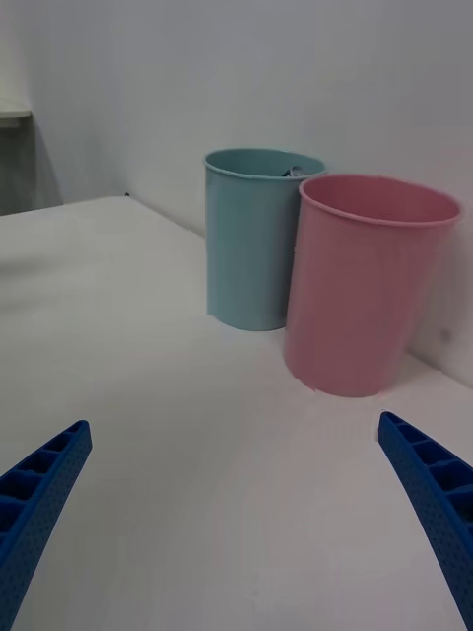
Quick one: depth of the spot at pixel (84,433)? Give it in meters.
Looks like 0.139 meters.
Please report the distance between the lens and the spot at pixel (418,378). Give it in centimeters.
Estimated at 49.6 centimeters.
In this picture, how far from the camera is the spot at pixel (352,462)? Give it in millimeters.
Around 388 millimeters.
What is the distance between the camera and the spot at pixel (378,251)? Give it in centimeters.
Close to 35.1 centimeters.
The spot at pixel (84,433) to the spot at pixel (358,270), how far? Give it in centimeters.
Close to 30.2 centimeters.
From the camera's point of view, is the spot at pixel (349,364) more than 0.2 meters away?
Yes.
